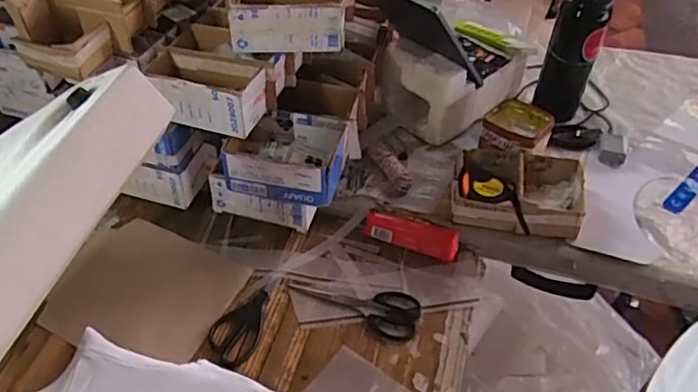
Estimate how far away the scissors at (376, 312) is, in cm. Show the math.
Edge pixels: (291, 290), (416, 299)
True span parallel to the image plane ≈ 17.2 cm
Span in the image = √((416 - 291)² + (299 - 290)²) = 125 px
Focal length ≈ 590 px
Depth = focal length × true span / span in the image = 590 × 17.2 / 125 = 81.2 cm
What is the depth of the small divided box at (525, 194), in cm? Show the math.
Edge pixels: (451, 183), (584, 201)
True span parallel to the image plane ≈ 19.8 cm
Span in the image = √((584 - 451)² + (201 - 183)²) = 134 px
Depth = focal length × true span / span in the image = 590 × 19.8 / 134 = 87.2 cm
